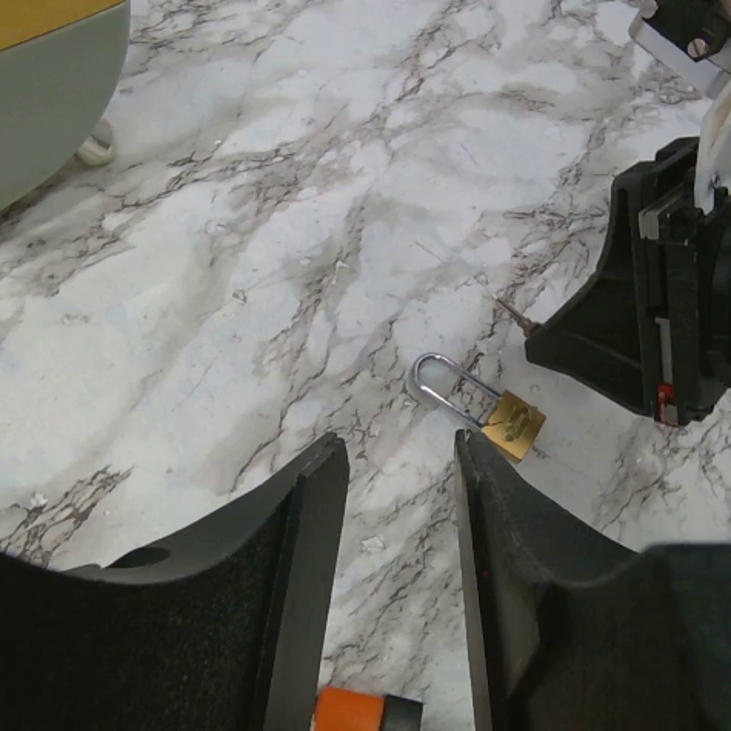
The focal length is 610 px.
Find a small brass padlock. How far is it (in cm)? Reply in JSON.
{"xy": [513, 423], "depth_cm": 31.0}
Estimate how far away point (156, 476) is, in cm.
27.3
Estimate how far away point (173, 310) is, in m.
0.306
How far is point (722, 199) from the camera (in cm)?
19.8
